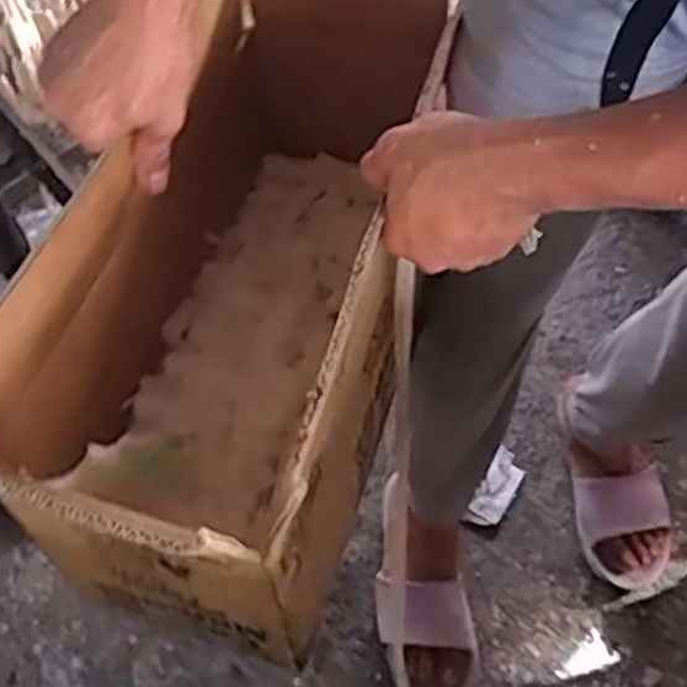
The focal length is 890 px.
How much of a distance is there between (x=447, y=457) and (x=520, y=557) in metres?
0.242

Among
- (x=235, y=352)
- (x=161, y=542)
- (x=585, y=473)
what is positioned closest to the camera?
(x=161, y=542)

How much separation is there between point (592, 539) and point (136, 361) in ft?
2.067

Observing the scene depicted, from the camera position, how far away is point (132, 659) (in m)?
1.069

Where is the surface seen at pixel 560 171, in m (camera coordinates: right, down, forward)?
(0.107, -0.085, 0.435)

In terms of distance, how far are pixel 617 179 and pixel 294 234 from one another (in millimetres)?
413

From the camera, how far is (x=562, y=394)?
117.5 centimetres

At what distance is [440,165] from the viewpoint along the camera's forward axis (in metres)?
0.463

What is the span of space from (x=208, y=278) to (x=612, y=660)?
65.4cm

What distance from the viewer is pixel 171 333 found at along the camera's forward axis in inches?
28.30

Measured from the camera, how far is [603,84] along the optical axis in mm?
547

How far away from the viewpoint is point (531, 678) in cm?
104.3

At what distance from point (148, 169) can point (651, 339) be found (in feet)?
1.649

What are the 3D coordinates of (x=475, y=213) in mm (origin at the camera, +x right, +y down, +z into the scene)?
(71, -71, 477)

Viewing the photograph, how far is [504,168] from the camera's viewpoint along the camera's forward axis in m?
0.450

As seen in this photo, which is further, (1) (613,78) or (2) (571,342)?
(2) (571,342)

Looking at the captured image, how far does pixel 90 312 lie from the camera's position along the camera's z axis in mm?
610

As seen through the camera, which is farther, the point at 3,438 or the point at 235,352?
the point at 235,352

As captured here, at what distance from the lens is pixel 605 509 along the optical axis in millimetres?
1082

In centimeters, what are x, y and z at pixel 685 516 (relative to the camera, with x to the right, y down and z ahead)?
(41.6, 20.8, 111.8)

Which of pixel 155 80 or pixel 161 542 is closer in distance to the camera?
pixel 161 542

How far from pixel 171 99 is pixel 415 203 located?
0.563ft

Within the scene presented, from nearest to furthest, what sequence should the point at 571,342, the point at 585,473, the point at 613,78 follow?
the point at 613,78 → the point at 585,473 → the point at 571,342
